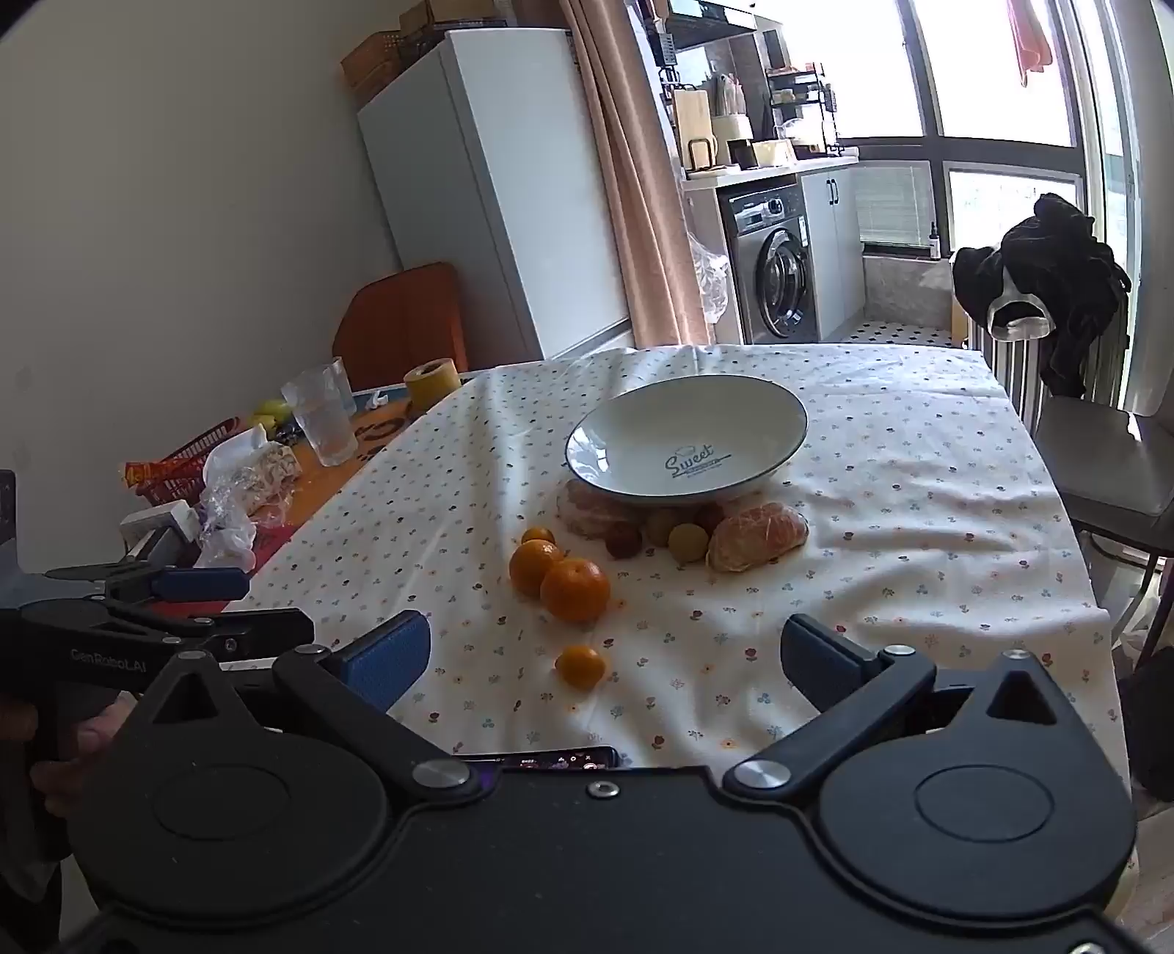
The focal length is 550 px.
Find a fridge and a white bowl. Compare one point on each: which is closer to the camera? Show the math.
Fridge: at (483, 153), depth ~ 103.7 cm
White bowl: at (698, 439), depth ~ 49.9 cm
Depths: 49.9 < 103.7
Closer to the camera: white bowl
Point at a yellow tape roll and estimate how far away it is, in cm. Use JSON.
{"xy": [430, 382], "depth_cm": 76.1}
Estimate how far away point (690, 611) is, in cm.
32.6
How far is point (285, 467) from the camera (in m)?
0.662
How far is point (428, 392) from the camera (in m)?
0.767
